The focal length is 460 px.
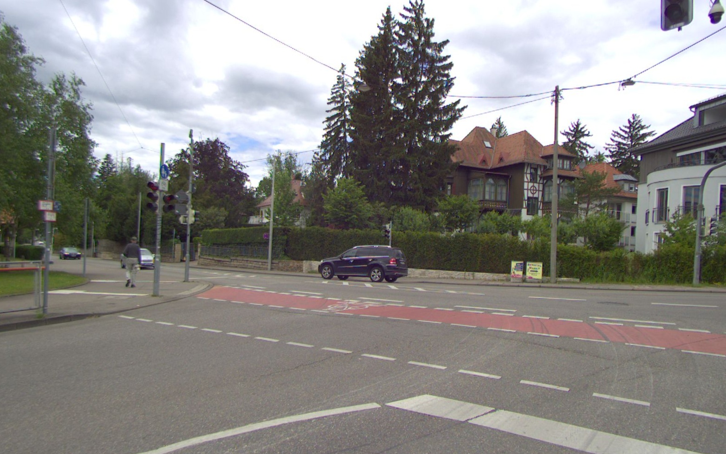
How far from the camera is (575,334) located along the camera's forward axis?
25.1ft

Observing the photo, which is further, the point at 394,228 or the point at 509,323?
the point at 394,228

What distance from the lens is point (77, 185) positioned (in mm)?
21476

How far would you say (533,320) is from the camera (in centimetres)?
901

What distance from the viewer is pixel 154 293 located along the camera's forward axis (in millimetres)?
12617

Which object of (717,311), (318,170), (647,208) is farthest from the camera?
(318,170)

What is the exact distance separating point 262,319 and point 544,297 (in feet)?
28.3

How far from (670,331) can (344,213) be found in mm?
27461

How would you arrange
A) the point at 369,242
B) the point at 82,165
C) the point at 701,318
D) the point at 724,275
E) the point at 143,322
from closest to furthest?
the point at 143,322
the point at 701,318
the point at 82,165
the point at 724,275
the point at 369,242

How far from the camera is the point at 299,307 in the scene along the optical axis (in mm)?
10557

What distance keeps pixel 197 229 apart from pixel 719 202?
4667cm

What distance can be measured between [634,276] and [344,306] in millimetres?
19893

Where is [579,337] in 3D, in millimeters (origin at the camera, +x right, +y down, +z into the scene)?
(3567, 1747, 7613)

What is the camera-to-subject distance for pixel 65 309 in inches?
363

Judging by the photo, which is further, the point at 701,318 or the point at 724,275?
the point at 724,275

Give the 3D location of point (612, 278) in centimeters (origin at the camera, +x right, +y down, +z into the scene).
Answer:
(1291, 261, 2412)

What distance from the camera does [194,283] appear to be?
15782mm

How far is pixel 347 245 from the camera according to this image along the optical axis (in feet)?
104

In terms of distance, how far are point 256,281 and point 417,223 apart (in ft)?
63.7

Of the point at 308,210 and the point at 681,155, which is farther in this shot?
the point at 308,210

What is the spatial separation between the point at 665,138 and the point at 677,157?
1715 mm

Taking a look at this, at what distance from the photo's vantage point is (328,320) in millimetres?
8757

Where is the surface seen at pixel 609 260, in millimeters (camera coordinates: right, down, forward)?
(13174, 1755, 24953)
